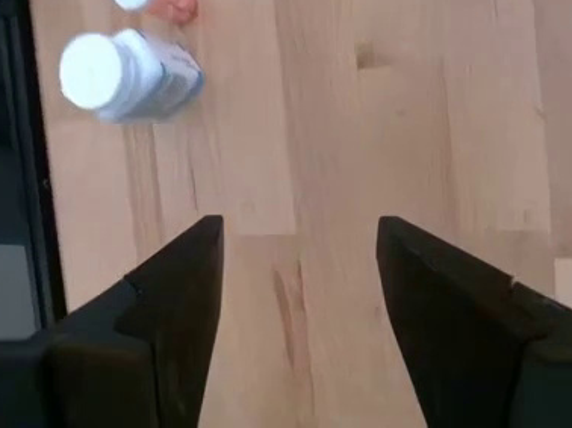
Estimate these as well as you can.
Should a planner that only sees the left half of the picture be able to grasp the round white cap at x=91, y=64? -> Yes
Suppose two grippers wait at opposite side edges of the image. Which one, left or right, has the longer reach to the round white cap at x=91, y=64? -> Right
